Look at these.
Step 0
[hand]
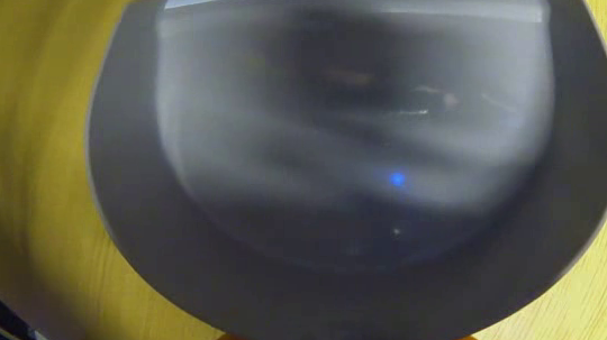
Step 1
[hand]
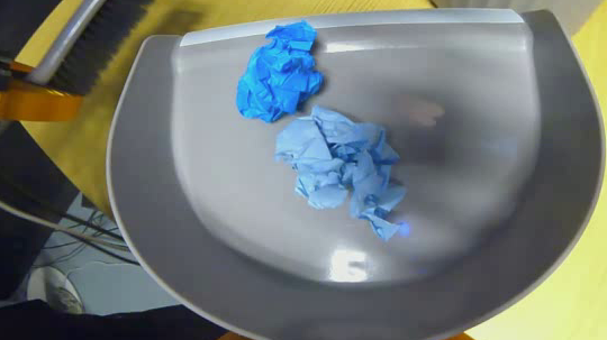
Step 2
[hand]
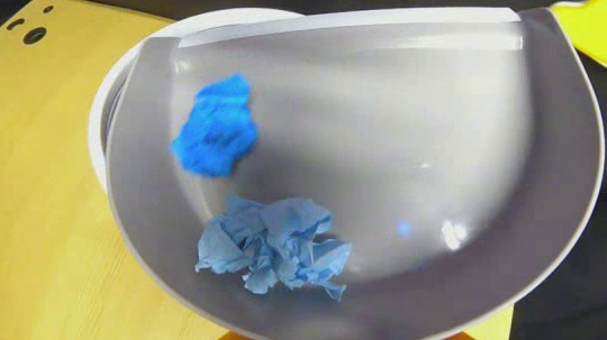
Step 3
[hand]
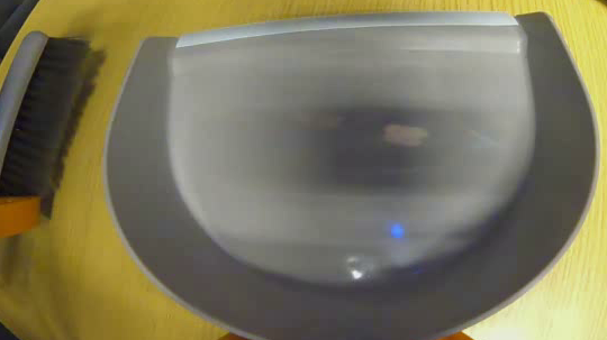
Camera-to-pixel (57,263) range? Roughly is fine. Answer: 239 mm.
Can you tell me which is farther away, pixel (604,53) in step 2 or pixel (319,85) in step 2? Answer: Pixel (604,53) in step 2.
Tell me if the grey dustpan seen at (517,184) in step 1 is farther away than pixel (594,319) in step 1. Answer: Nope.
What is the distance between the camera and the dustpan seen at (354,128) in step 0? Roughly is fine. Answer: 140 mm.
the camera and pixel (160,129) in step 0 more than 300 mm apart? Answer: Nope.
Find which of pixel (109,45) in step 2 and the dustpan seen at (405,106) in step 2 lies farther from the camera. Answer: Pixel (109,45) in step 2.
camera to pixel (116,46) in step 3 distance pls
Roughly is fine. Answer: 277 mm.
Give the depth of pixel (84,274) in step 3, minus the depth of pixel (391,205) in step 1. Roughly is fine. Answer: 85 mm.
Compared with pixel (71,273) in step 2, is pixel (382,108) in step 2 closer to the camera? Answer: Yep.
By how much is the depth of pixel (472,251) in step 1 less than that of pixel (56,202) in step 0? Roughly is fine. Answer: 42 mm.
